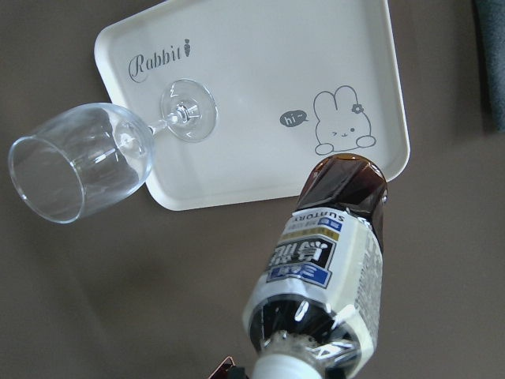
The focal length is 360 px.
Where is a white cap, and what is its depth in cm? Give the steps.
Location: (272, 366)
Endpoints: (255, 366), (312, 366)
Size in the image = 312 - 255 = 57 px
Physical size ≈ 2.4 cm
Distance = focal length · physical size / size in the image = 360 · 2.4 / 57 = 15.2 cm
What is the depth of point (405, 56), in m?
0.314
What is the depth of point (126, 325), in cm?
61.8
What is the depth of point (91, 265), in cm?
58.4
